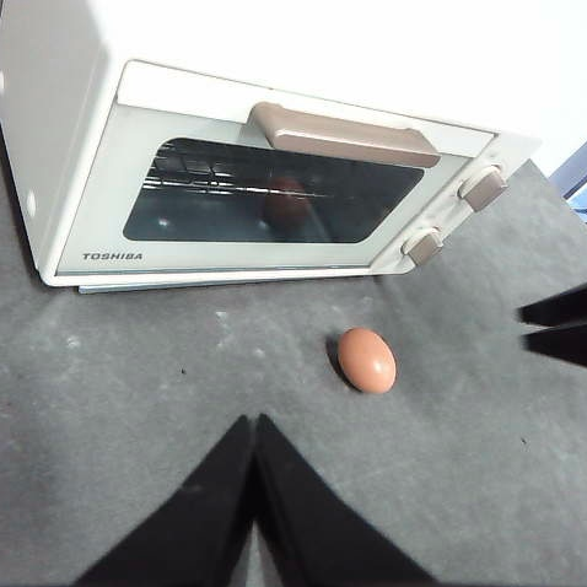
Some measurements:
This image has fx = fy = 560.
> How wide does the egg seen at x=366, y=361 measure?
4 cm
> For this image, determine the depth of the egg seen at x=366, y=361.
46 cm
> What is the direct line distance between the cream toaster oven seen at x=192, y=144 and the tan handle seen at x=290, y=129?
6 cm
